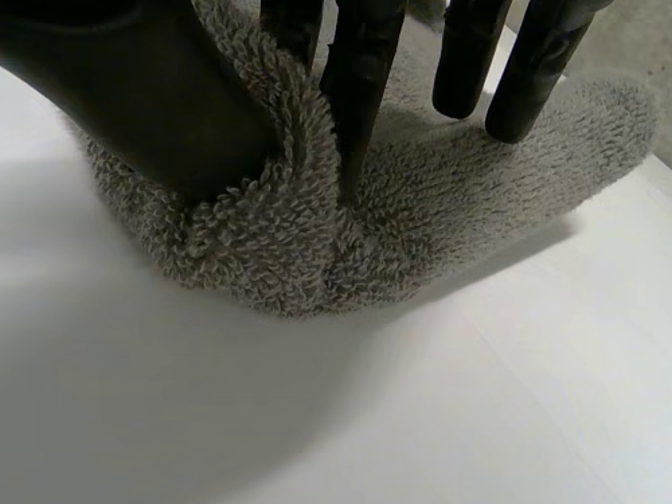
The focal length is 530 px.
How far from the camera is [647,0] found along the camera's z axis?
586 millimetres

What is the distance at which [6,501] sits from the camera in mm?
137

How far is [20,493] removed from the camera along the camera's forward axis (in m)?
0.139

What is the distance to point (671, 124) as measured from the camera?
59.2 centimetres
